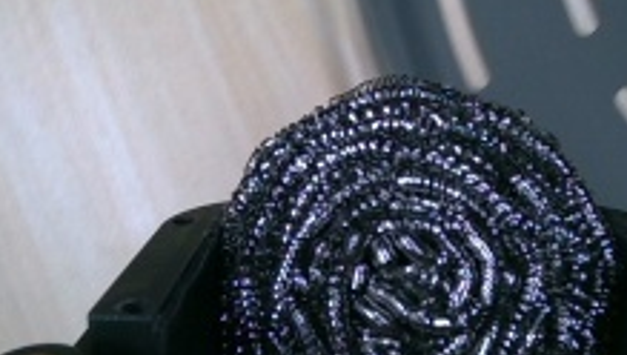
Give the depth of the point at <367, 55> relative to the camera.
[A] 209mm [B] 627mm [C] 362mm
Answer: [A]
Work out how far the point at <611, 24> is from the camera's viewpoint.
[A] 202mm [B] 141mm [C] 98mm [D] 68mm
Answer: [A]
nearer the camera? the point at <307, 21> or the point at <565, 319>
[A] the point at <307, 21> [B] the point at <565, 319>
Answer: [B]
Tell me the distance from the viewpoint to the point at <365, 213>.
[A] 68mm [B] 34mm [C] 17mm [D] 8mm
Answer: [A]
